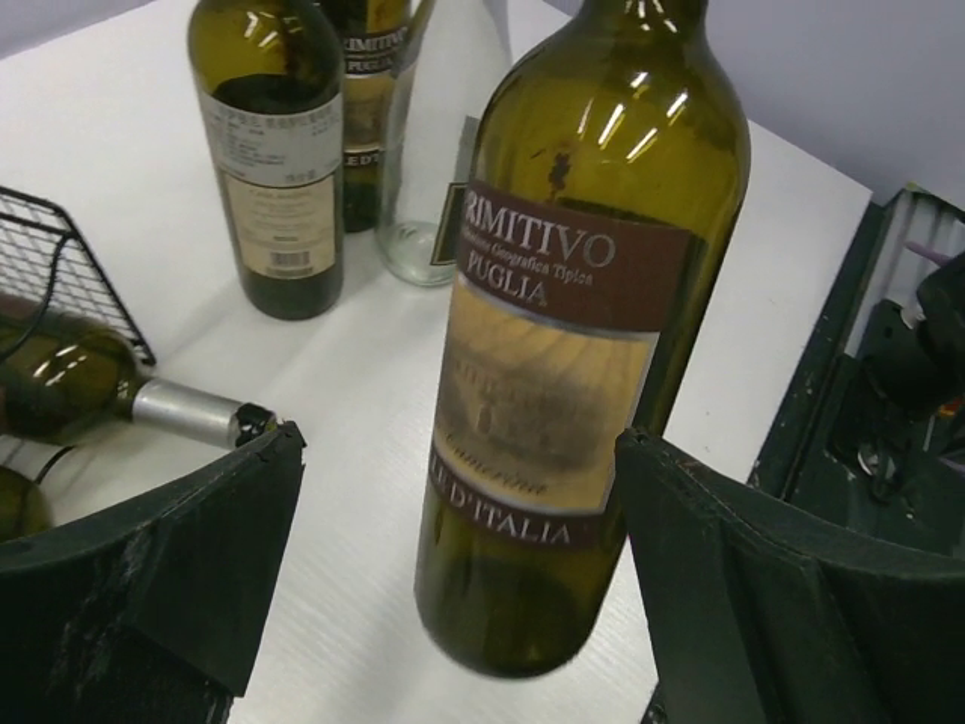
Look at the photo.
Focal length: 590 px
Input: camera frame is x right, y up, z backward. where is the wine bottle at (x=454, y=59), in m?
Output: (-0.017, 0.169, -0.321)
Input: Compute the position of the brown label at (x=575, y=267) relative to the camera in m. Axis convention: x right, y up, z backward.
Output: (0.020, 0.023, -0.136)
